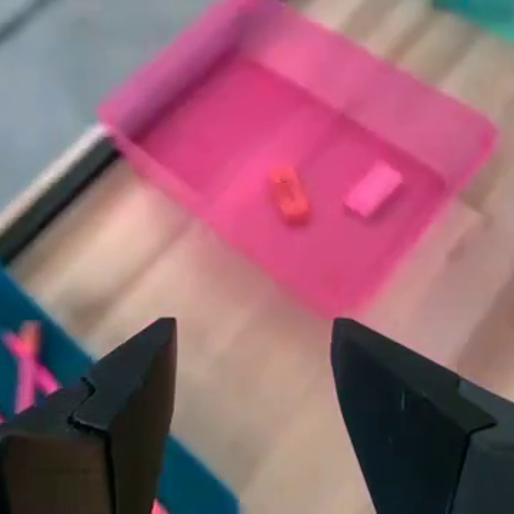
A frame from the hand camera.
Out of the pink bin seen at x=263, y=97 and the orange eraser seen at x=289, y=190, the one positioned closer to the gripper's fingertips is the orange eraser.
For it to be horizontally centred in the picture, the pink eraser seen at x=377, y=186 would have to travel to the left.
Considering only the image's vertical axis, the way the pink eraser seen at x=377, y=186 lies from the pink bin seen at x=263, y=97 is down.
